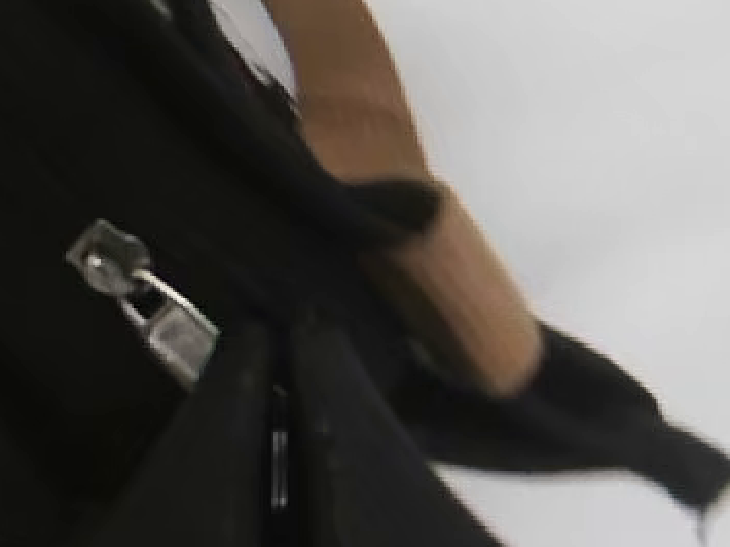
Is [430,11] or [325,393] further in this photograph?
[430,11]

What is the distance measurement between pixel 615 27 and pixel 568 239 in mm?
71

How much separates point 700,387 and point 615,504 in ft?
0.157

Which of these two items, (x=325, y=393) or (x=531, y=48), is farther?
(x=531, y=48)

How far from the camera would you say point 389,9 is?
0.311 m

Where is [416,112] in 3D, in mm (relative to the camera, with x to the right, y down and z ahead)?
(16, -51, 316)

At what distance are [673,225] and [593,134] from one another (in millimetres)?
41

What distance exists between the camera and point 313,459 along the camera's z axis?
0.090m

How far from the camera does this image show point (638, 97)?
335 mm

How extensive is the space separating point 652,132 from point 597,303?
0.194ft

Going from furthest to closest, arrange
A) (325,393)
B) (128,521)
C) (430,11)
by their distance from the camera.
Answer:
(430,11) → (325,393) → (128,521)

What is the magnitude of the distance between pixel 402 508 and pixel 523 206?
25.2 centimetres

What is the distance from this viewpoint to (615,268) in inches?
13.30

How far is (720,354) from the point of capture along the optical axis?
351mm

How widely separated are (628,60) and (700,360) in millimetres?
103

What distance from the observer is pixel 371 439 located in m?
0.093

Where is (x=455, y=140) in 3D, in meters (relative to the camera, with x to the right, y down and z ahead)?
(0.029, -0.042, 0.319)

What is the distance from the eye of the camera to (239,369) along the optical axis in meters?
0.105

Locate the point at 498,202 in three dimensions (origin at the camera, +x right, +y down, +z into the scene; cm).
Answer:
(4.2, -2.3, 32.5)

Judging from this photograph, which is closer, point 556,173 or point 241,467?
point 241,467

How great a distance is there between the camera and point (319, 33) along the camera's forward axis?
0.965 ft

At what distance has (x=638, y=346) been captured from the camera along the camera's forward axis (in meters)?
0.343

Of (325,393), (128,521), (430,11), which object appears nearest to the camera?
(128,521)
